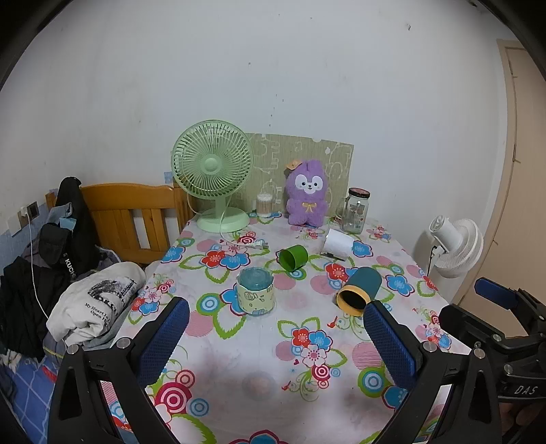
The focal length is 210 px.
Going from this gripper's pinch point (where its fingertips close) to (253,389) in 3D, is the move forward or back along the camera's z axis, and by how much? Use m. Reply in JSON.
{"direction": "forward", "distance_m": 0.104}

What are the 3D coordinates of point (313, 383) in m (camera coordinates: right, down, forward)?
(0.055, 0.208, 0.246)

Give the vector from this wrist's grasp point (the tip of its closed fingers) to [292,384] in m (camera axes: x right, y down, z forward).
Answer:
(0.025, 0.173, 0.114)

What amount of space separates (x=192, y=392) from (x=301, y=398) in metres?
0.150

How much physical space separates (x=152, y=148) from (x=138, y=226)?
34.4cm

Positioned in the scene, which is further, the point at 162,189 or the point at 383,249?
the point at 162,189

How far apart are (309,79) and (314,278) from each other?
635mm

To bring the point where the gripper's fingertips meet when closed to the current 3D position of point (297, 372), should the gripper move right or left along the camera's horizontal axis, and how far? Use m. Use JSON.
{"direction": "right", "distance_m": 0.034}

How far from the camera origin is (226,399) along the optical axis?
0.215 m

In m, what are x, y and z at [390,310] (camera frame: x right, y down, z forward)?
(0.242, 0.150, 0.372)

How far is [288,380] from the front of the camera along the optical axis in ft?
0.820

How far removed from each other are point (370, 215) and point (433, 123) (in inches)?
20.80

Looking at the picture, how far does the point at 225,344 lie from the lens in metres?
0.299

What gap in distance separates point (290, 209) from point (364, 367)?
0.528 metres

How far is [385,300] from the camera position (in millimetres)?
400

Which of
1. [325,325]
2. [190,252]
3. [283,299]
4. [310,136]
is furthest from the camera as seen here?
[310,136]

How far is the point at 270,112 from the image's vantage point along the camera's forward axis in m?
0.613

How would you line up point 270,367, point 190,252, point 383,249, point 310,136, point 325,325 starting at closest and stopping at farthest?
point 270,367
point 325,325
point 190,252
point 383,249
point 310,136

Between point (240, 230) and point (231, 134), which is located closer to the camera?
point (231, 134)

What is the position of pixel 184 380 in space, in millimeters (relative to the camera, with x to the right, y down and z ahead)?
(-130, 204, 231)

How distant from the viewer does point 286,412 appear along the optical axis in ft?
0.674

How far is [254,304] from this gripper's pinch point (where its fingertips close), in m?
0.228

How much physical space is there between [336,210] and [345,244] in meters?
0.317

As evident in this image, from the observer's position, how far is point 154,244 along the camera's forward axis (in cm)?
79.4

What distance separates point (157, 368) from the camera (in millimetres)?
68

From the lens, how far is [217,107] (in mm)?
593

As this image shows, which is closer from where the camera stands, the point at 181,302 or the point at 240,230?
the point at 181,302
